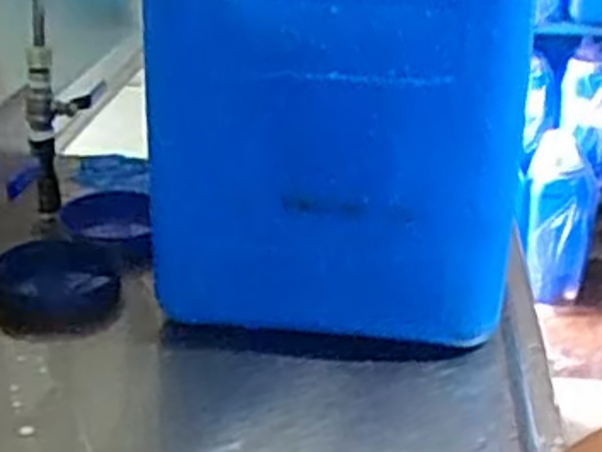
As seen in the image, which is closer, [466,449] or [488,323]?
[466,449]

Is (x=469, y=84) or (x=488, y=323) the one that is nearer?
(x=469, y=84)

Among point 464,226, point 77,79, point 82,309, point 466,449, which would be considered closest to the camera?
point 466,449

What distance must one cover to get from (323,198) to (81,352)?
264 mm

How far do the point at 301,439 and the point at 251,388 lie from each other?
8.2 centimetres

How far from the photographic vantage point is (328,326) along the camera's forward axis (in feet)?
2.943

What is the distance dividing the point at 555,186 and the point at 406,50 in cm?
207.4

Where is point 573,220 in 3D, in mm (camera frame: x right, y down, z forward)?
(769, -15, 2812)

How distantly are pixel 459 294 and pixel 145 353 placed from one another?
0.281 metres

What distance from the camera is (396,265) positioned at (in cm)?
87.7

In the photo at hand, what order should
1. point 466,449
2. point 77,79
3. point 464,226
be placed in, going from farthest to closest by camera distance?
1. point 77,79
2. point 464,226
3. point 466,449

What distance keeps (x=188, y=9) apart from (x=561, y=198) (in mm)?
2150

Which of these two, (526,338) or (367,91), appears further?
(526,338)

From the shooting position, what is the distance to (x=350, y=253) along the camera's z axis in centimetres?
86.9

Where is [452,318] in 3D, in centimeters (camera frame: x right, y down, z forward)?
(13.5, 8.2, 89.3)

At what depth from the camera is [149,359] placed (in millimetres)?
889

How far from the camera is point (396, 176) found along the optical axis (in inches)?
33.17

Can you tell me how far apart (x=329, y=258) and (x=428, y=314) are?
0.344 ft

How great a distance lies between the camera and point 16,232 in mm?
1129

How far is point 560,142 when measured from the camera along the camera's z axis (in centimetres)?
284.3

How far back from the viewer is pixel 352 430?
0.805 metres

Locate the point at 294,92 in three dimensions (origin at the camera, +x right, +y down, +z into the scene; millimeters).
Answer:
(-5, -105, 793)

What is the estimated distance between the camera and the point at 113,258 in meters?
1.064
